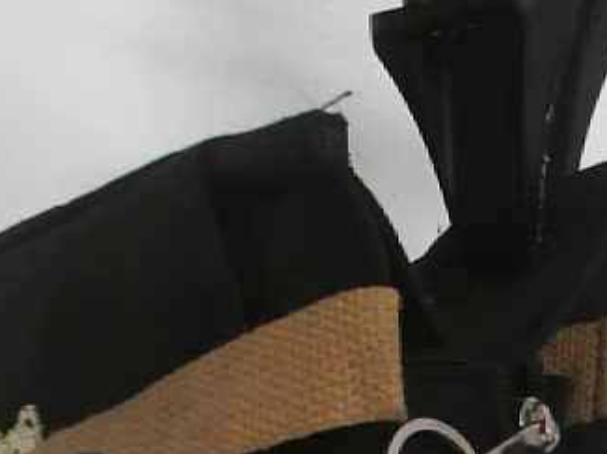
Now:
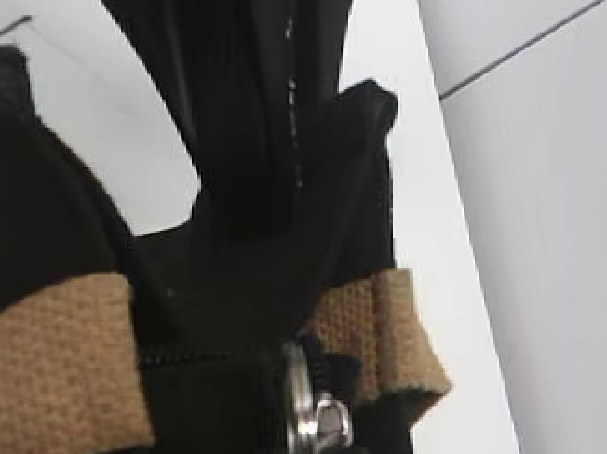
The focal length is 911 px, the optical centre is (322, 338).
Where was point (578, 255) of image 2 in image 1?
out of view
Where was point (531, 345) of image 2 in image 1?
out of view
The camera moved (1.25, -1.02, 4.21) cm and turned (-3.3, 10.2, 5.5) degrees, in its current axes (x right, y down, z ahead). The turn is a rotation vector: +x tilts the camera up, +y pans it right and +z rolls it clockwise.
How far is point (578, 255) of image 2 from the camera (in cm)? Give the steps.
Match in image 1: out of view, so can't triangulate
Estimated depth ≈ 47.1 cm
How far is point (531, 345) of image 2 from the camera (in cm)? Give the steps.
Match in image 1: out of view, so can't triangulate
Estimated depth ≈ 48.9 cm
